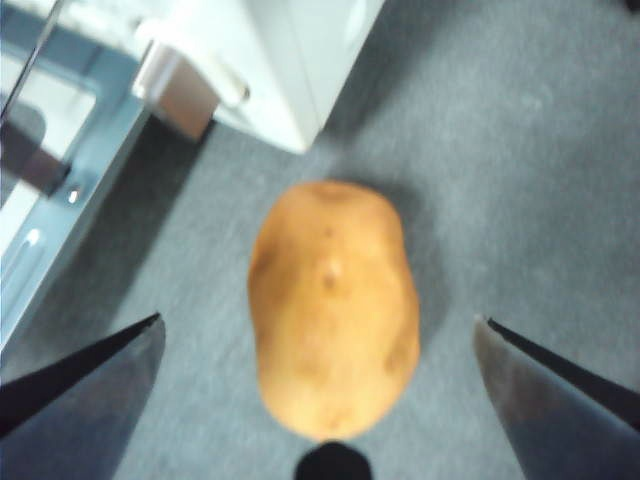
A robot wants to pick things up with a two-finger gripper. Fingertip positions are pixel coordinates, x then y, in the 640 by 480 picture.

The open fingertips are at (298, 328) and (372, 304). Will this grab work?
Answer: No

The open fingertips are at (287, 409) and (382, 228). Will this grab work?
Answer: No

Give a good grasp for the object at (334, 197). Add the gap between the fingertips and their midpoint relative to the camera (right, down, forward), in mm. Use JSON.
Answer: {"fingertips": [[230, 322], [440, 283]], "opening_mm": 83, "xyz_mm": [2, 25, 175]}

